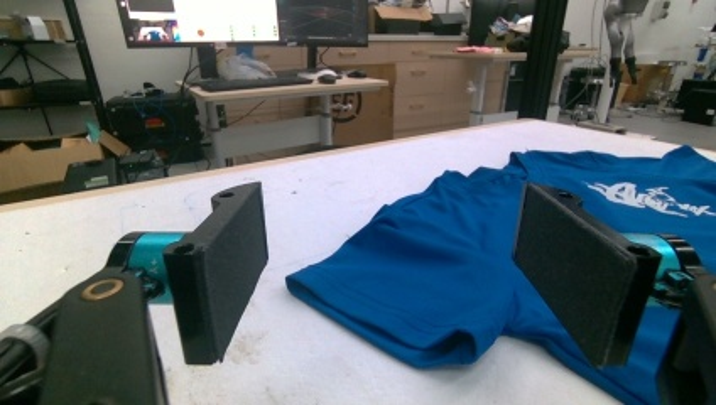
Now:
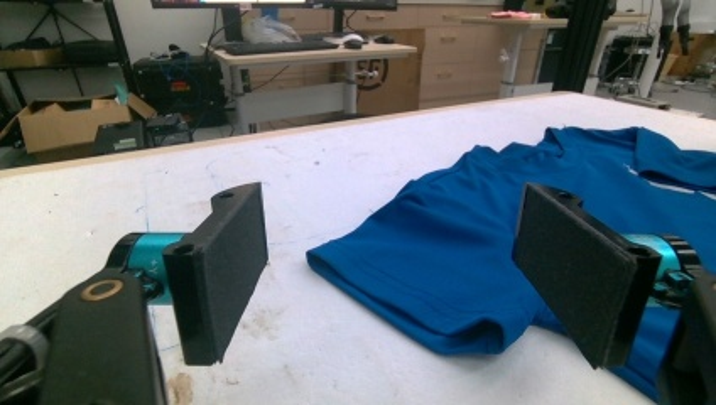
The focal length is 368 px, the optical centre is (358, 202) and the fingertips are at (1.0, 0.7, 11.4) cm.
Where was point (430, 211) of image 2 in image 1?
[404, 233]
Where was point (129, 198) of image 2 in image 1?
[104, 233]
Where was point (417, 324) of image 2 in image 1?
[395, 341]
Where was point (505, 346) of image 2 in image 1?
[477, 356]
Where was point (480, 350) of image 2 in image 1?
[455, 361]
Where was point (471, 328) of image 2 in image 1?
[446, 340]
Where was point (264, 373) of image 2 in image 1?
[246, 397]
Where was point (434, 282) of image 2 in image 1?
[410, 300]
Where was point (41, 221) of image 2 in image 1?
[11, 261]
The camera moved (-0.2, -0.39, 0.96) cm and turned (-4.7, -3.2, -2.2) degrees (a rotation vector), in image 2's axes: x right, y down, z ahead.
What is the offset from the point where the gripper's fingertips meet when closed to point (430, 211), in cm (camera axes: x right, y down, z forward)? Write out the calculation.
In image 1: (404, 233)
Lens distortion: small
With the camera's turn undone = (404, 233) rotated by (4.7, 3.2, 2.2) degrees = (424, 205)
Parallax in x = 424 - 430 = -6 px, too small to triangulate
Depth by eye ≈ 24.3 cm
Right of the camera = (x - centre x) * depth / focal length = (430 - 358) * 24.3 / 368 = 4.8 cm
Down from the camera = (y - centre y) * depth / focal length = (211 - 202) * 24.3 / 368 = 0.6 cm
Offset = (right, down, depth) - fingertips = (4.8, 0.6, 24.3) - (1.0, 0.7, 11.4) = (3.8, -0.1, 12.9) cm
Between the fingers? no
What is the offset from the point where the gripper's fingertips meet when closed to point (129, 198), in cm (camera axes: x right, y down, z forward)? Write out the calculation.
In image 1: (104, 233)
Lens distortion: small
With the camera's turn undone = (104, 233) rotated by (4.7, 3.2, 2.2) degrees = (133, 193)
Parallax in y = 193 - 198 = -5 px, too small to triangulate
Depth by eye ≈ 28.3 cm
Right of the camera ≈ -17.8 cm
Down from the camera ≈ -0.3 cm
Offset = (right, down, depth) - fingertips = (-17.8, -0.3, 28.3) - (1.0, 0.7, 11.4) = (-18.8, -1.0, 16.9) cm
Between the fingers? no
